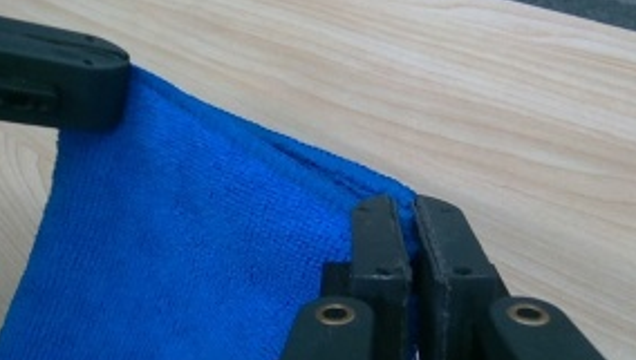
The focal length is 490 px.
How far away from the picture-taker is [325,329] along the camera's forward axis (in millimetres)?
65

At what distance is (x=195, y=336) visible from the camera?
12.9 cm

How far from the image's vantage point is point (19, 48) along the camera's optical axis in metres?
0.140

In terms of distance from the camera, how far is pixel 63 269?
0.159 meters

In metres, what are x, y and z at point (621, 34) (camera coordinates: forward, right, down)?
(0.264, 0.171, -0.082)

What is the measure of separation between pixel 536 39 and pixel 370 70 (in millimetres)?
97

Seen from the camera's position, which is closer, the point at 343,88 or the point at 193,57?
the point at 343,88

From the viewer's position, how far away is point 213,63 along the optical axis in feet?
1.032

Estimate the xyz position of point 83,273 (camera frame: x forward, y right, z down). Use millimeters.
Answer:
(156, -72, 29)

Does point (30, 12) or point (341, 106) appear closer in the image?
point (341, 106)

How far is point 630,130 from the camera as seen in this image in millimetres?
223

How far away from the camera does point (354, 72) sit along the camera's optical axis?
11.21 inches

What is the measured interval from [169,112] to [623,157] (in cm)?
19.8

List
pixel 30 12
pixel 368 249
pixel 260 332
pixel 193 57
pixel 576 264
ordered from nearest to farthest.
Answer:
pixel 368 249
pixel 260 332
pixel 576 264
pixel 193 57
pixel 30 12

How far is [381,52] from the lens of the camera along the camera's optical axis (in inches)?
11.47

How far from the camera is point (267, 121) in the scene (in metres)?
0.273

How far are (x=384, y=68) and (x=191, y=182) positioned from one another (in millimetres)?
175

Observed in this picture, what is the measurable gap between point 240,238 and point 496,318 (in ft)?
0.237

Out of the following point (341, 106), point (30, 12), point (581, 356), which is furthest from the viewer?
point (30, 12)

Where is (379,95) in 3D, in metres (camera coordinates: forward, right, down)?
(0.270, 0.035, -0.047)

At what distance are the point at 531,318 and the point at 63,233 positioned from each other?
0.478 feet

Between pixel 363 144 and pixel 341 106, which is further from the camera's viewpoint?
pixel 341 106

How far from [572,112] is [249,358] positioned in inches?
8.05
